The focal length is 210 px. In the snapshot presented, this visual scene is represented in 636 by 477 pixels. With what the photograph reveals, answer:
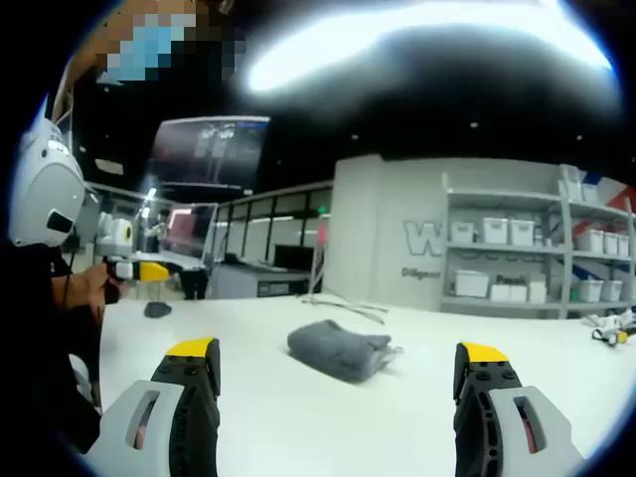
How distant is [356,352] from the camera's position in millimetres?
335

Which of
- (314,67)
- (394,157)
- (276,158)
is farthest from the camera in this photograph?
(276,158)

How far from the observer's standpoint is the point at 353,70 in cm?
164.1

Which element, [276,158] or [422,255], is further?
[276,158]

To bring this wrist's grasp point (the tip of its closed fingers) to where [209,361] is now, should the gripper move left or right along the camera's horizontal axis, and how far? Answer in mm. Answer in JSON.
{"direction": "left", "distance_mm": 69}

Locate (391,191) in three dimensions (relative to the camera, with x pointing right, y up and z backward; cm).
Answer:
(86.4, 80.2, -286.0)

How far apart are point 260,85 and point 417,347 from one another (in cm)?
240.3

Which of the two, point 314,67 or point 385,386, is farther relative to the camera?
point 314,67

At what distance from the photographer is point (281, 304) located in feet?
2.893

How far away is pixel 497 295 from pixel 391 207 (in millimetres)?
1830

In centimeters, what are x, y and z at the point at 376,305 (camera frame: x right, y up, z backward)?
(23.8, -30.3, -105.5)

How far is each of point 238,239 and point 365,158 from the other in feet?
12.059

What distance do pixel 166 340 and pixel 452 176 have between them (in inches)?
126.32

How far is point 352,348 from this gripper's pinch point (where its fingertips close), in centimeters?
25.5

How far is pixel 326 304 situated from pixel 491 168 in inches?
115.90

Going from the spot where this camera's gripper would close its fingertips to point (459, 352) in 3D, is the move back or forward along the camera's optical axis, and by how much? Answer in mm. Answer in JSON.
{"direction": "back", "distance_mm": 44}

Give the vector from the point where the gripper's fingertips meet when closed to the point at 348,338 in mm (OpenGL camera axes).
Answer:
(25, -129, -272)

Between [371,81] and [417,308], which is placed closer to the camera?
[371,81]

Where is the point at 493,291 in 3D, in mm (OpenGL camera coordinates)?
(1775, -482, -1765)

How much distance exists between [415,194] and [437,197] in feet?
1.027

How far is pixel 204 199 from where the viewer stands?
0.801 metres

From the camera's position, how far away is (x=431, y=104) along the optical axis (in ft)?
6.265

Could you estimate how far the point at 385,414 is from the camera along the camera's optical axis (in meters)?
0.221

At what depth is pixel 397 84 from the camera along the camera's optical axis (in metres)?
1.753

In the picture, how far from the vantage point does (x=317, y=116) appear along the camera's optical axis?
2.523m

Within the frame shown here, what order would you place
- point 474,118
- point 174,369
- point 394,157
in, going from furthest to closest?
point 394,157, point 474,118, point 174,369

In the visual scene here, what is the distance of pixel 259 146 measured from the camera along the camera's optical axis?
2.472ft
